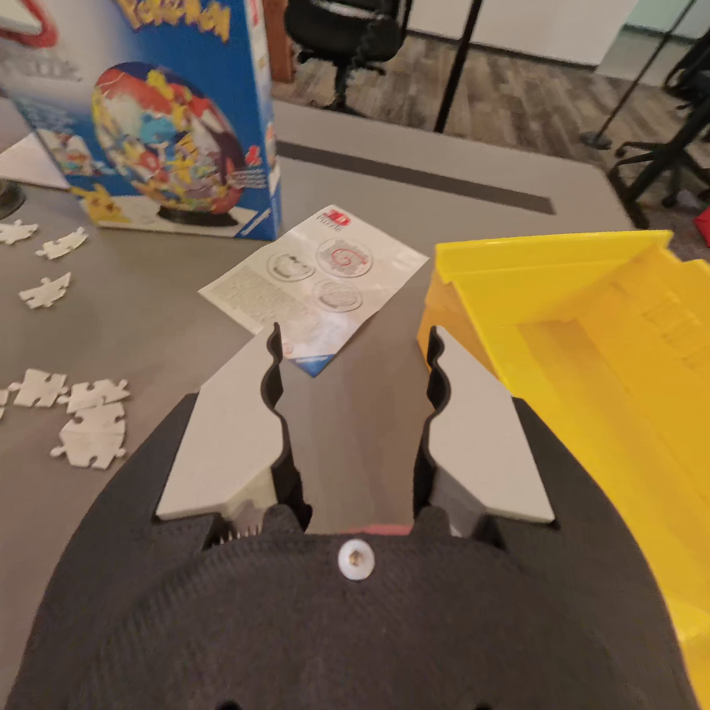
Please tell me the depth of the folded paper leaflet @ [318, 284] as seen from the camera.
The folded paper leaflet @ [318, 284] sits about 31.2 centimeters away.
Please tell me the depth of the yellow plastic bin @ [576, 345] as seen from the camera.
The yellow plastic bin @ [576, 345] sits about 30.3 centimeters away.
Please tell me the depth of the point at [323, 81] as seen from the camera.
The point at [323, 81] sits about 234.2 centimeters away.
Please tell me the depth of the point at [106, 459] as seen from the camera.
The point at [106, 459] sits about 20.6 centimeters away.
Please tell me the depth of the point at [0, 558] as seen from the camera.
The point at [0, 558] sits about 17.5 centimeters away.
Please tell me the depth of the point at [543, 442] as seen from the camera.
The point at [543, 442] sits about 7.6 centimeters away.
